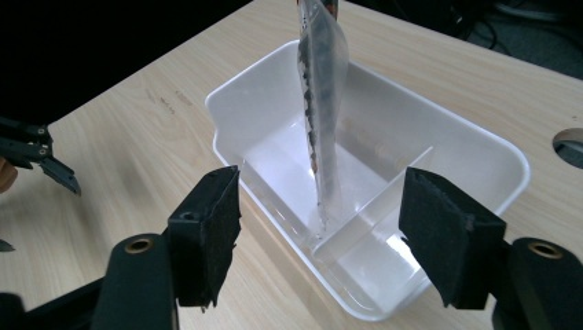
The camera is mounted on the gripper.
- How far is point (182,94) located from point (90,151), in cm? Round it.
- 15 cm
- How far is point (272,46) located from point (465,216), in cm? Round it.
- 45 cm
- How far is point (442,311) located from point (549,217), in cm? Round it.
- 12 cm
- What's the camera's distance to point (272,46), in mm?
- 466 mm
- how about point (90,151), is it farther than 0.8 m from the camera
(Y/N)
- N
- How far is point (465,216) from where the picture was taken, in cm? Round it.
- 7 cm
